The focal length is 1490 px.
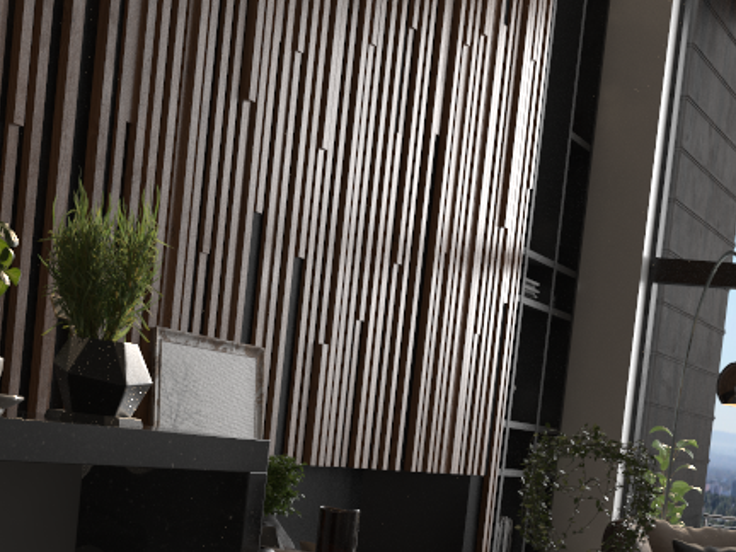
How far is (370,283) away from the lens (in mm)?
6824

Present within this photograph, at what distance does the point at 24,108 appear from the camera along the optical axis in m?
4.73

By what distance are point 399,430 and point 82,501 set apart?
15.7ft

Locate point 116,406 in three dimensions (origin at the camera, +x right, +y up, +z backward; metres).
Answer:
(-0.36, -0.19, -2.20)

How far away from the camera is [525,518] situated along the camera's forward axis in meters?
3.78

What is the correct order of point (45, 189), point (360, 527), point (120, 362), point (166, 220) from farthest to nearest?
point (360, 527), point (166, 220), point (45, 189), point (120, 362)

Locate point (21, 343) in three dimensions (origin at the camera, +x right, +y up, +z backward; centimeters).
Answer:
(-104, -22, -473)

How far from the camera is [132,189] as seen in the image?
5210 millimetres

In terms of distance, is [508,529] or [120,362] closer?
[120,362]

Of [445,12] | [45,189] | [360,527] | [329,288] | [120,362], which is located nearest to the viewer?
[120,362]

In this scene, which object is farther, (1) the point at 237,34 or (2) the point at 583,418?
(2) the point at 583,418

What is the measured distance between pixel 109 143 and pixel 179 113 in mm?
396

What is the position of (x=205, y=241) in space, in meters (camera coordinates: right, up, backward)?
(-0.58, 0.11, -5.63)

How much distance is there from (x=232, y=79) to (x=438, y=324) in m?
2.17

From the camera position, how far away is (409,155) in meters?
7.07

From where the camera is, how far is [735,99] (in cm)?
983

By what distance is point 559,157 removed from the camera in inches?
374

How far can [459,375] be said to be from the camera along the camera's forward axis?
7.77m

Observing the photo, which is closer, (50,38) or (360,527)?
(50,38)

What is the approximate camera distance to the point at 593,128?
9902 mm

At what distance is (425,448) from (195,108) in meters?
2.56

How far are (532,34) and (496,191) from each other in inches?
35.6

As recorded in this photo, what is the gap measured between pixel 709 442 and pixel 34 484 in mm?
7794
